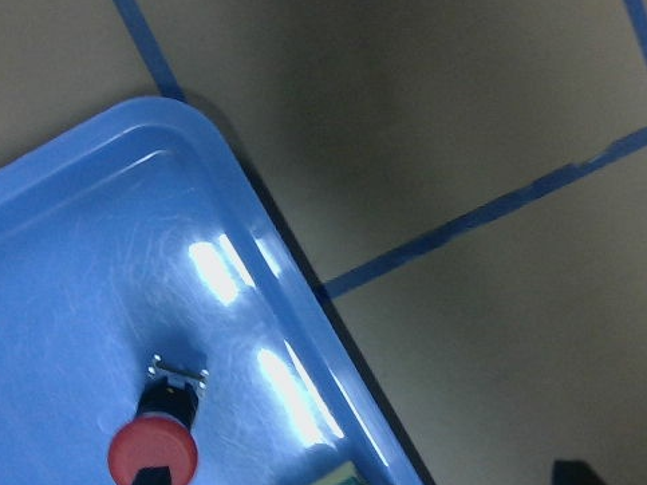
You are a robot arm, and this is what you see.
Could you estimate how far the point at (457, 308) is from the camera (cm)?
~31.4 centimeters

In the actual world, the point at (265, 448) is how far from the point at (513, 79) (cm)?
~21.9 centimeters

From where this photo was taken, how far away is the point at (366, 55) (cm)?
~29.2 centimeters

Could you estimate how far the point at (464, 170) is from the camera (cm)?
~30.4 centimeters

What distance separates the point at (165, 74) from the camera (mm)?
~284 millimeters

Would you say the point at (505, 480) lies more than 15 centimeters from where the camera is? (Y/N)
Y

